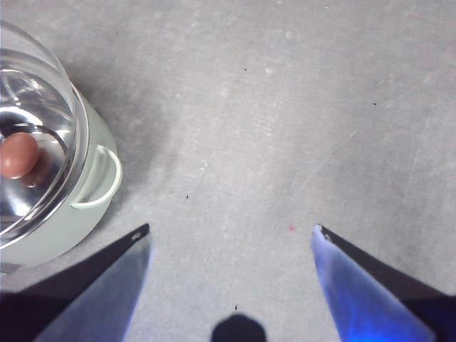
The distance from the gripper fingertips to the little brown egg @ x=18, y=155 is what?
35.9 centimetres

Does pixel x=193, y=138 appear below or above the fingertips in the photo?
above

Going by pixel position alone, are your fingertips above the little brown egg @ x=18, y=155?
no

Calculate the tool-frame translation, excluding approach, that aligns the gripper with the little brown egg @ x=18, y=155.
25.5 centimetres to the left, 5.0 centimetres down

